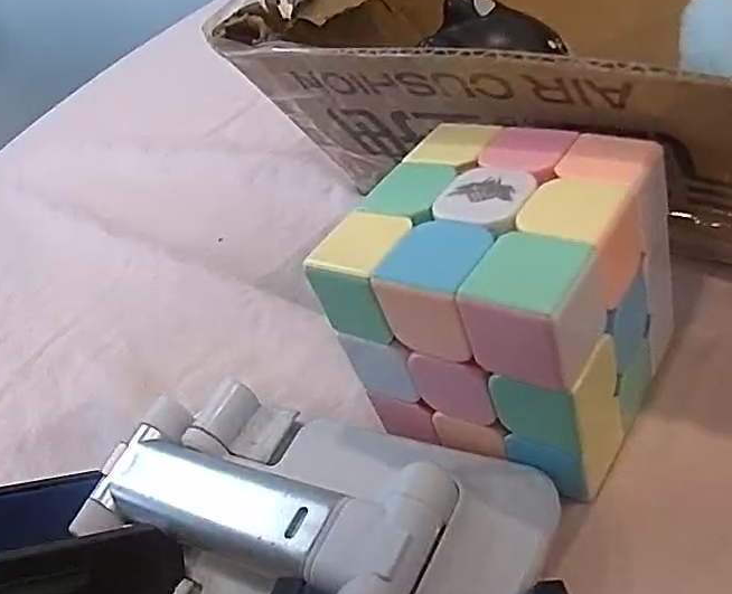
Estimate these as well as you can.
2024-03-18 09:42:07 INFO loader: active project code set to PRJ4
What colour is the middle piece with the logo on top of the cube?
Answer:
The middle piece with the logo is white.
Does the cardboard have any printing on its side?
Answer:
Yes, there is dark printed lettering on it.
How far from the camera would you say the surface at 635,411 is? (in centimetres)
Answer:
The surface at 635,411 lies at roughly 14.3 cm from the camera.
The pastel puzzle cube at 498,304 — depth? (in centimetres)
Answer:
Measured from the camera, the pastel puzzle cube at 498,304 is 10.9 cm away.
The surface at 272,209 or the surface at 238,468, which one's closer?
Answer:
Measured from the camera, the closer of the surface at 238,468 and the surface at 272,209 is the surface at 238,468.
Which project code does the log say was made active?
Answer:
PRJ4
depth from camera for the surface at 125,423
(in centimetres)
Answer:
The surface at 125,423 lies at roughly 20.8 cm from the camera.
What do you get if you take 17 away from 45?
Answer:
28
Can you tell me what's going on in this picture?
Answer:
A puzzle cube with scrambled pastel colours sits on a pale pinkish cloth, in front of an open cardboard box with upside-down printing. In the foreground is a white and silver mechanical part, with dark pieces at the lower left edge.
